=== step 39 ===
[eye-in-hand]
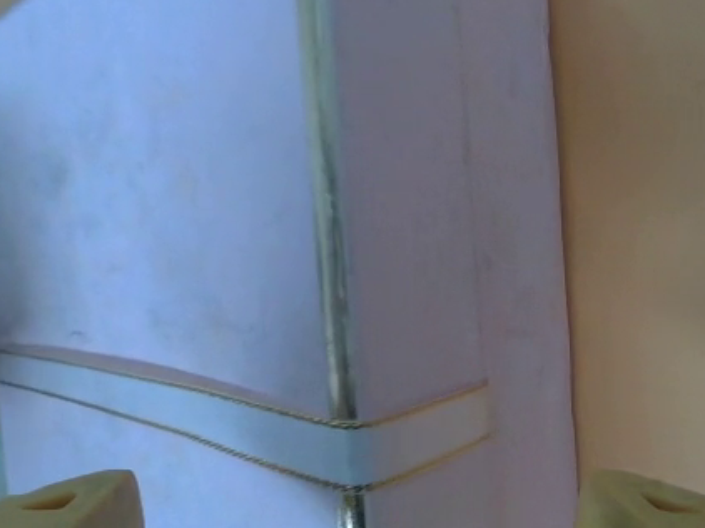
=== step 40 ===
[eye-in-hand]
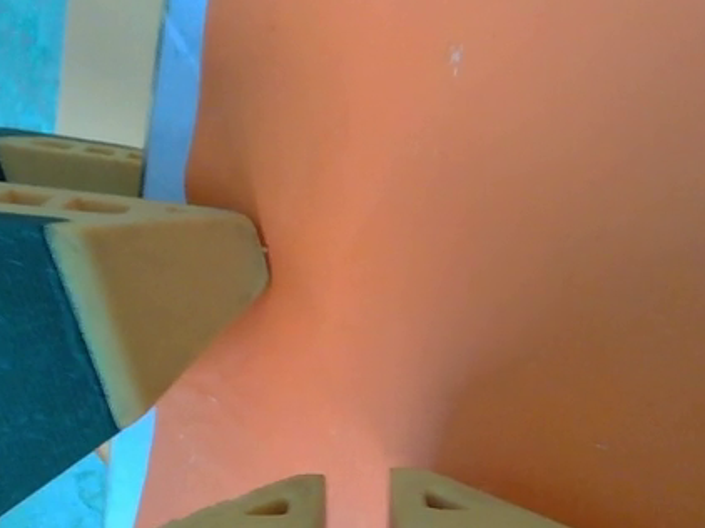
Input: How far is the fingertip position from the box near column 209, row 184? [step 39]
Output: That's about 5.3 cm.
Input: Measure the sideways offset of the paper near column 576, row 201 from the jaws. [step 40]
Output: Probably 2.7 cm right.
